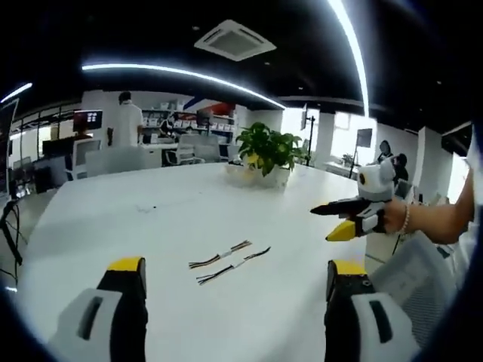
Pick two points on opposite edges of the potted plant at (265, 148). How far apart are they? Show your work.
Real span: about 32.2 cm
Edges: (241, 133), (293, 167)
Span in pixels = sqrt((293 - 241)^2 + (167 - 133)^2) = 62 px
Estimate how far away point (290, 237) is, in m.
0.40
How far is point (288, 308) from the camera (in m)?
0.19
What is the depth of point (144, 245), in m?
0.30
